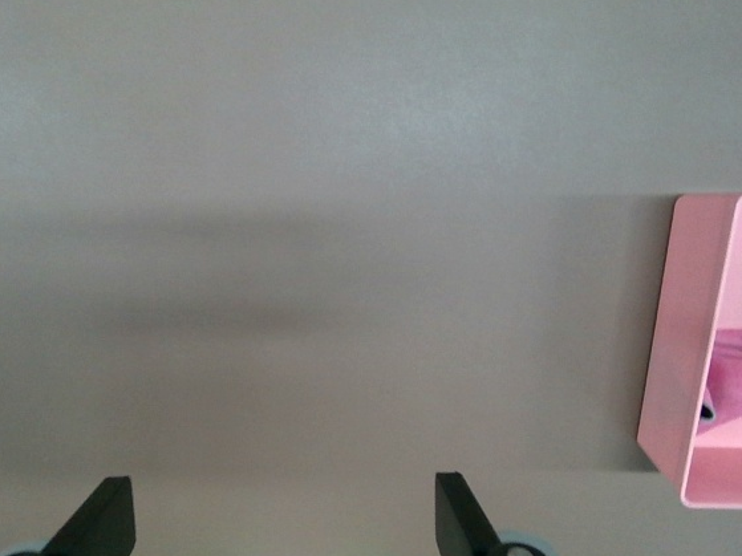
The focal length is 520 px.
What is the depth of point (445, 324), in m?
0.590
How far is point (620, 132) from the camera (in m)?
0.529
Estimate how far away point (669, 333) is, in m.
0.550
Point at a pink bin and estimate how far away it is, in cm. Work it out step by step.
Pixel: (702, 263)
Edge pixels: (689, 195), (689, 506)
Size in the image = 506 - 195 = 311 px
True size ~ 32.0 cm
Distance = focal length * true size / size in the image = 520 * 32.0 / 311 = 53.5 cm
